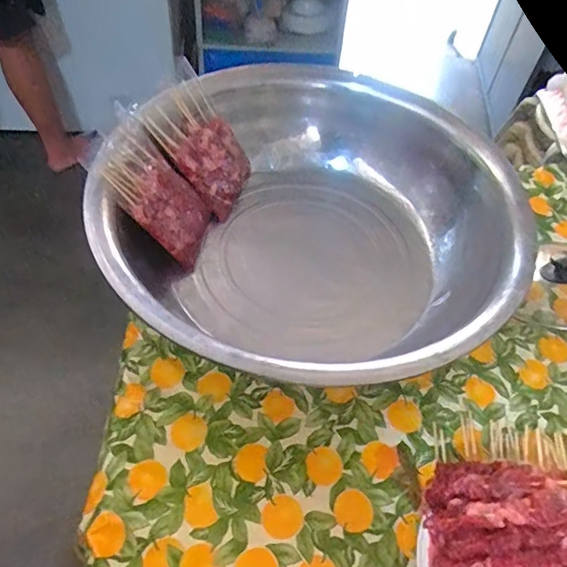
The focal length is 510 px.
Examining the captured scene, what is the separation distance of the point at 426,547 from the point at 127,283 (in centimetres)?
44.6

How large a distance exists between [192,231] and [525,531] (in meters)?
0.58

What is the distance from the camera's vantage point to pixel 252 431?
0.65m

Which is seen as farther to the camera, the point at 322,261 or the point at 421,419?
the point at 322,261

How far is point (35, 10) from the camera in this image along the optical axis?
5.686 ft

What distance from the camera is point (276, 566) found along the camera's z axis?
1.819 feet

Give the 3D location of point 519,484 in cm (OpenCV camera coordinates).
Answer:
(24.0, 20.4, 51.9)

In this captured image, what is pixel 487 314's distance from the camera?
0.61 meters

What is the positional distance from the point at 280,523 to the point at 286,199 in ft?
1.70

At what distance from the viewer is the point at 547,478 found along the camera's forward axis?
0.52 m

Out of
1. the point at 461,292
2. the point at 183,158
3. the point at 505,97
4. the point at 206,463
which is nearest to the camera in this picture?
the point at 206,463

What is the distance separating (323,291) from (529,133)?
965 mm

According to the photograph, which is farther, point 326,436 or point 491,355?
point 491,355

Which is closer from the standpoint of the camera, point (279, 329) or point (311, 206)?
point (279, 329)

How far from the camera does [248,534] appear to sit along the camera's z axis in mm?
571

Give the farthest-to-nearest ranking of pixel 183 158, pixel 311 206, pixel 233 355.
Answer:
pixel 311 206 → pixel 183 158 → pixel 233 355

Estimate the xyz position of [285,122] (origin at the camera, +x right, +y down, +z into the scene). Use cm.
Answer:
(0.3, -27.2, 86.1)

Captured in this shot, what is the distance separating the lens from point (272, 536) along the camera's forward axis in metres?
0.57

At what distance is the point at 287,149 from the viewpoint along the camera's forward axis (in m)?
0.92

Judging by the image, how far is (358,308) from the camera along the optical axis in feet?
2.60

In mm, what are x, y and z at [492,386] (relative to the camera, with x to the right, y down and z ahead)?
(292, 143, 713)

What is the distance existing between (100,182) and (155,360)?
0.25 metres

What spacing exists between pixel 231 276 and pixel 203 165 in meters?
0.19
